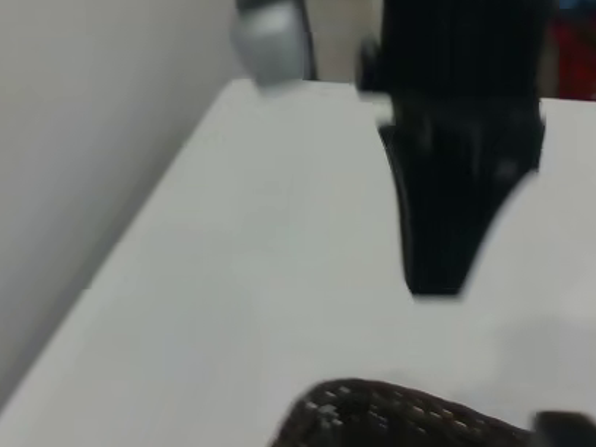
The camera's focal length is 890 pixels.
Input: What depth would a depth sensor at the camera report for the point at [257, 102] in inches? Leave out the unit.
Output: 36.2
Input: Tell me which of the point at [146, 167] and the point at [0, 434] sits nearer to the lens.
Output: point at [0, 434]
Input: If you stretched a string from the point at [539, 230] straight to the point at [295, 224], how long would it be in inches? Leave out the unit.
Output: 8.3
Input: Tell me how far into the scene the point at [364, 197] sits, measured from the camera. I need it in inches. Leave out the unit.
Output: 31.8
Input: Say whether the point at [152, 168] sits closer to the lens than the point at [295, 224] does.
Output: no
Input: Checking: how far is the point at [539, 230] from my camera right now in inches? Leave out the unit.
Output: 29.4
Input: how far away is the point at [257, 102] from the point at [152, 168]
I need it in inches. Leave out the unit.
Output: 7.1
